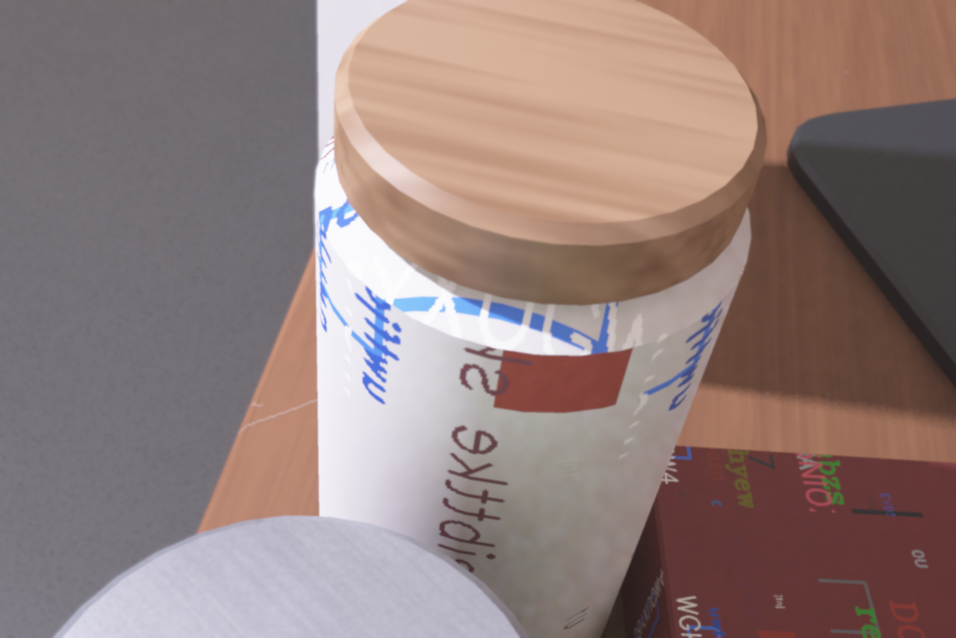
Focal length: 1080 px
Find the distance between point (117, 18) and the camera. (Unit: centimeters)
149.4 centimetres.
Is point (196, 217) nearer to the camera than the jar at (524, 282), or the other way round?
The jar at (524, 282).
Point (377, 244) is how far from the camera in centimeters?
15.4 centimetres.
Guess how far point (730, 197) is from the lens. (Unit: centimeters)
14.5 centimetres.
